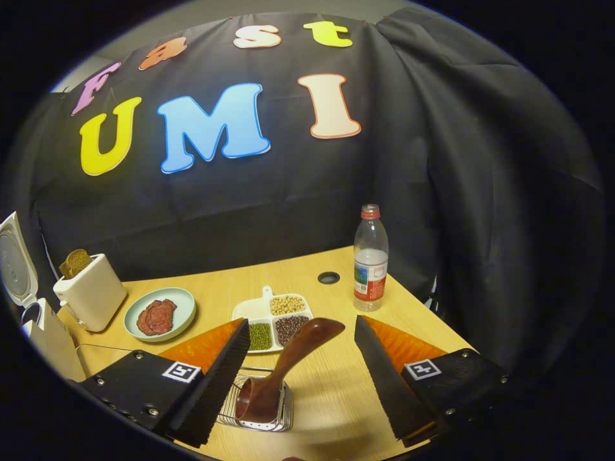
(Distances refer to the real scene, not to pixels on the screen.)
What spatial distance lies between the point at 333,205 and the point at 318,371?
1.716 feet

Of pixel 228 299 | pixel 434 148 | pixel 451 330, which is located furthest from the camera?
pixel 434 148

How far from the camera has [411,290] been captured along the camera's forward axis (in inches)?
27.31

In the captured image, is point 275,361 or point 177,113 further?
point 177,113

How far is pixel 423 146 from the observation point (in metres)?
0.530

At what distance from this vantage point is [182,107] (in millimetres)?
432

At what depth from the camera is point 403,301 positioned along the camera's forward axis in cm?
36.3

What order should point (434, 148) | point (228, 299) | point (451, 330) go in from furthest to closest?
point (434, 148) → point (228, 299) → point (451, 330)

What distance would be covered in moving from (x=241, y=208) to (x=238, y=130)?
0.266m

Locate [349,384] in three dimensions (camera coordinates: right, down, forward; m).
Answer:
(0.062, 0.243, 0.205)

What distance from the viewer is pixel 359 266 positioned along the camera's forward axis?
33.9cm

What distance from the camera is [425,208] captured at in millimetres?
588

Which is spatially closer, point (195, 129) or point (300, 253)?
point (195, 129)

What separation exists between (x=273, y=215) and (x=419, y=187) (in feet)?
1.558

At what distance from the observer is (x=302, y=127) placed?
54.5 centimetres

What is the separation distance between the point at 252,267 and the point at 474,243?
63.5 centimetres

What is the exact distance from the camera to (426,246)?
622 millimetres

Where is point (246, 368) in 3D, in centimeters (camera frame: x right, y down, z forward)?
(-9.4, 24.7, 24.3)

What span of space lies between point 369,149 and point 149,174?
71.1 cm

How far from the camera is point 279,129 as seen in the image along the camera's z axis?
0.534 meters

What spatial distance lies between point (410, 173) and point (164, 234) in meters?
0.815

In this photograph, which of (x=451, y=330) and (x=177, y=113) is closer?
(x=451, y=330)

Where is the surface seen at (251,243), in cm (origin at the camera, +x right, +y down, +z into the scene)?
(-17.4, 4.6, 62.1)
